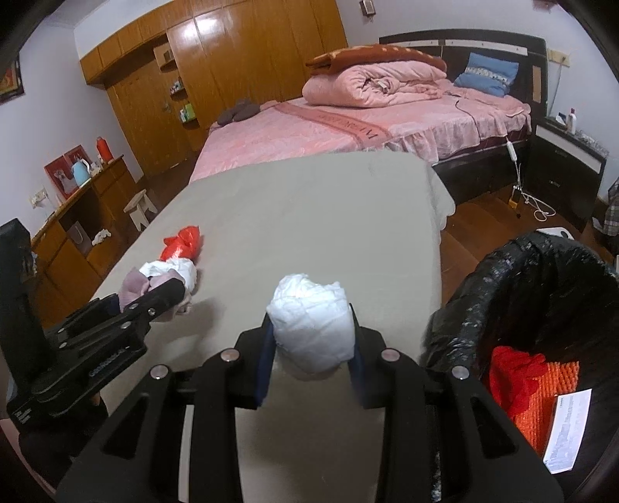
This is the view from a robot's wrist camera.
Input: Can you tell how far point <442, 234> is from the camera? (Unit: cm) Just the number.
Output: 89.8
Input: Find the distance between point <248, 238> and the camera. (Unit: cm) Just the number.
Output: 31.4
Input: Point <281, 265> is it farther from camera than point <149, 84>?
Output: no
